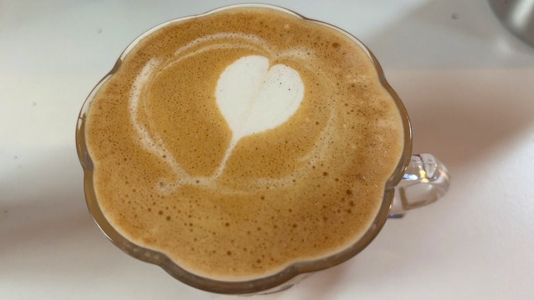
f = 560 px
How far into the scene is the glass mug handle, counting from the camera? (in cm)

approx. 18.1 centimetres

